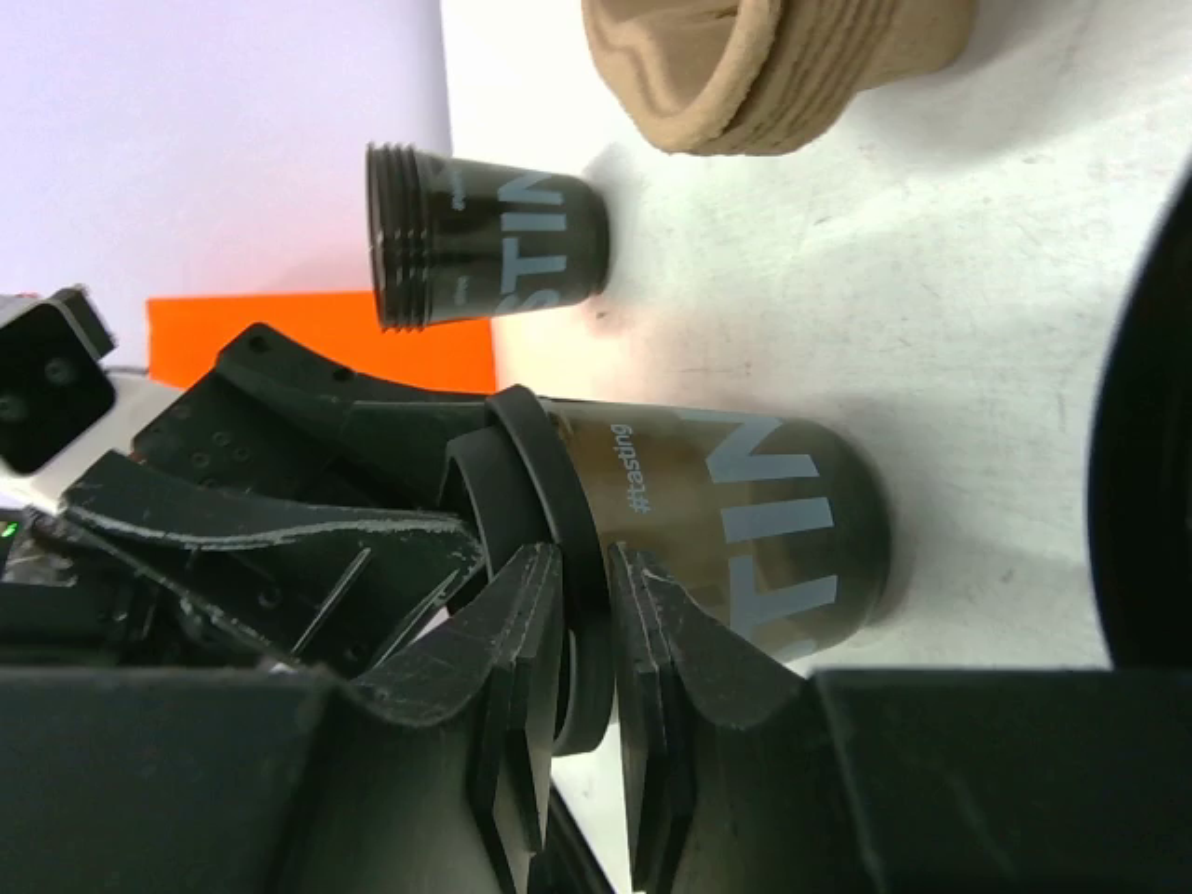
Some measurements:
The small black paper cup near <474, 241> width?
Around 7.0 cm
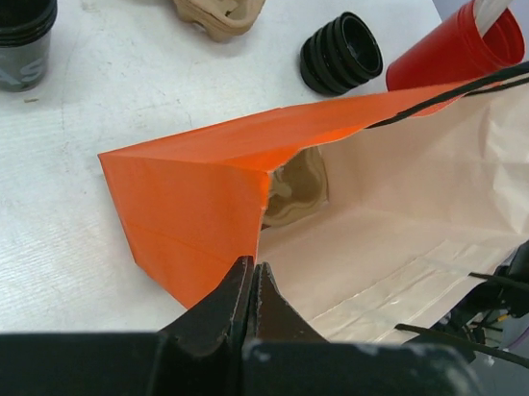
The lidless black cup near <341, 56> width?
Around 10.9 cm
